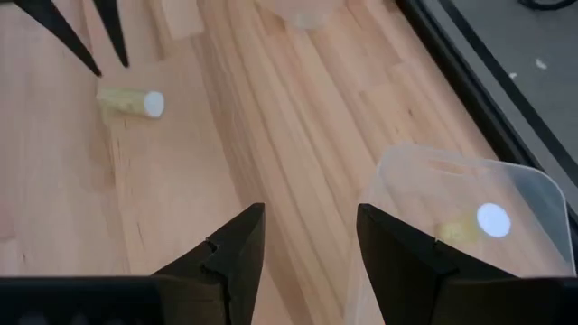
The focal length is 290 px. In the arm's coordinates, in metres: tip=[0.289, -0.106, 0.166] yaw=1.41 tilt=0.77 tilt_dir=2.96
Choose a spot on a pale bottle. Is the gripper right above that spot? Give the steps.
Pale bottle: pixel (131, 102)
Where the gripper would land: (295, 260)
Gap right in the image ~ -0.181 m
Gap up in the image ~ 0.162 m
Image right, in the arm's axes = (cos(yaw), sin(yaw)) = (cos(1.41), sin(1.41)) = (0.160, 0.987)
Image up, in the arm's axes = (-sin(yaw), cos(yaw)) = (-0.987, 0.160)
Move = gap right * image right + gap up * image up = -0.181 * (0.160, 0.987) + 0.162 * (-0.987, 0.160) = (-0.189, -0.153) m
Goal = tip + move = (0.289, -0.106) + (-0.189, -0.153) = (0.100, -0.259) m
Length of the move = sqrt((-0.189)**2 + (-0.153)**2) = 0.243 m
Lined up (within 0.02 m)? 0.243 >= 0.02, so no
